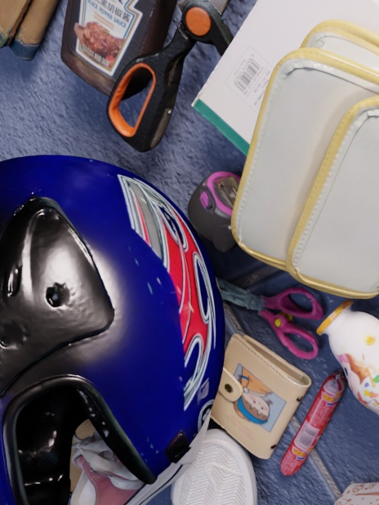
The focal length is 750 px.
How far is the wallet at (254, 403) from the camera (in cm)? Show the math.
Edge pixels: (275, 353), (229, 435)
Real span ~ 8.6 cm
Apparent span = sqrt((275 - 229)**2 + (435 - 353)**2) = 94 px
Depth = focal length * real span / apparent span = 750 * 8.6 / 94 = 68.6 cm
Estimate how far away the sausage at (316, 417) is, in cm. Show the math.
Edge pixels: (342, 371), (285, 475)
Real span ~ 10.5 cm
Apparent span = sqrt((342 - 285)**2 + (475 - 371)**2) = 119 px
Depth = focal length * real span / apparent span = 750 * 10.5 / 119 = 66.2 cm
